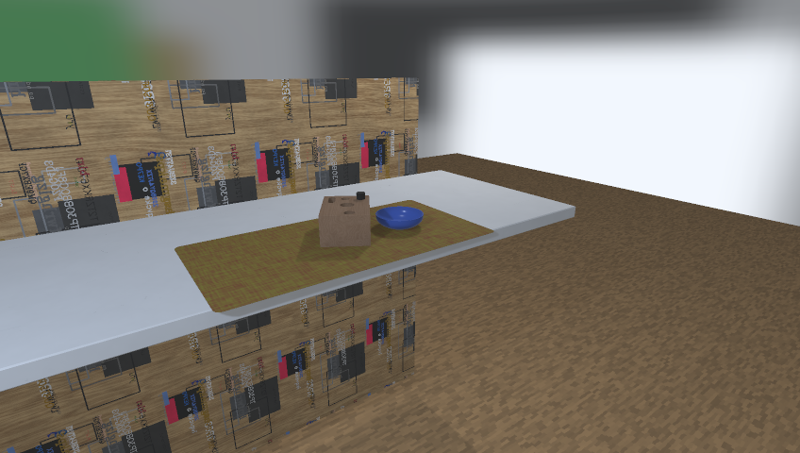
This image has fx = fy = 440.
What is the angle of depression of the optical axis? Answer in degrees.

about 20 deg

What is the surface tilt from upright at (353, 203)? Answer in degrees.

about 83 deg

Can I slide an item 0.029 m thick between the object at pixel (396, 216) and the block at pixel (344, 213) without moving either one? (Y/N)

N

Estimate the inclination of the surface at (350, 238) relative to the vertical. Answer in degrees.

about 0 deg

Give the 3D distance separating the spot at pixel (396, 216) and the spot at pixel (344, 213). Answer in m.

about 0.177 m

